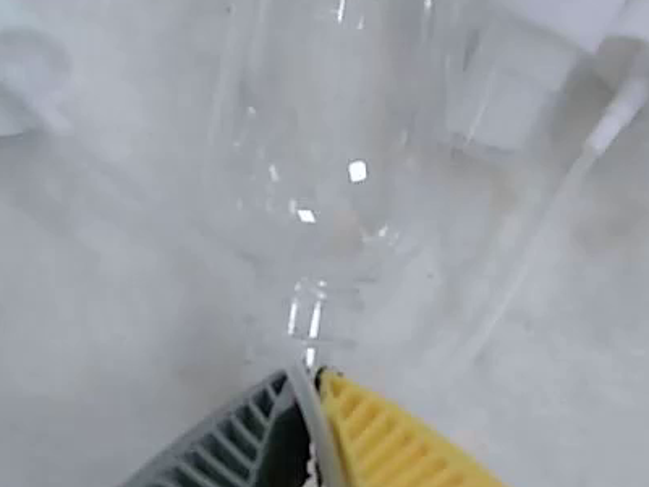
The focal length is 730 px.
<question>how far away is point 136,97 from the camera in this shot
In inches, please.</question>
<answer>Around 6.2 in.</answer>
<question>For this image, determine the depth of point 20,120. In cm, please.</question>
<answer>Its depth is about 15.7 cm.</answer>
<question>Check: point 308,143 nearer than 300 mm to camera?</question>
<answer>Yes.</answer>
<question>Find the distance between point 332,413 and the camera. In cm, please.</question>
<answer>Roughly 11.9 cm.</answer>
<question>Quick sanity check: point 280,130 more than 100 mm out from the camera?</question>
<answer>Yes.</answer>
